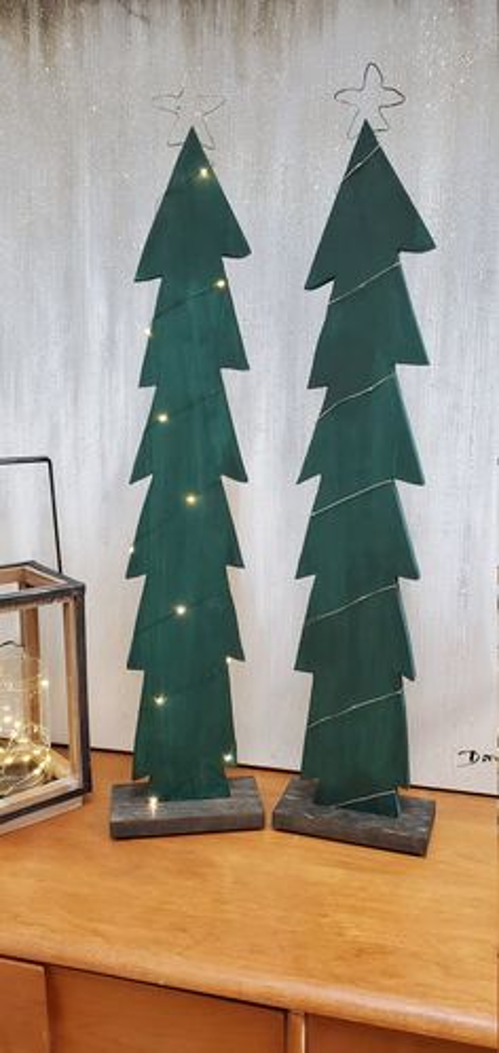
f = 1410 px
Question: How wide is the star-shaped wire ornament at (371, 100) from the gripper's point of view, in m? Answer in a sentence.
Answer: It's about 0.06 m across.

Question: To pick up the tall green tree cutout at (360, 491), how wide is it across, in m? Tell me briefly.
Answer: About 0.10 m, judging by the image.

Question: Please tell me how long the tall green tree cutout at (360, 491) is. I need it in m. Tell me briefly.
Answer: Maybe 0.59 m.

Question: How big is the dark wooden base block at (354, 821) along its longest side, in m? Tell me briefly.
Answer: Estimated 0.14 m.

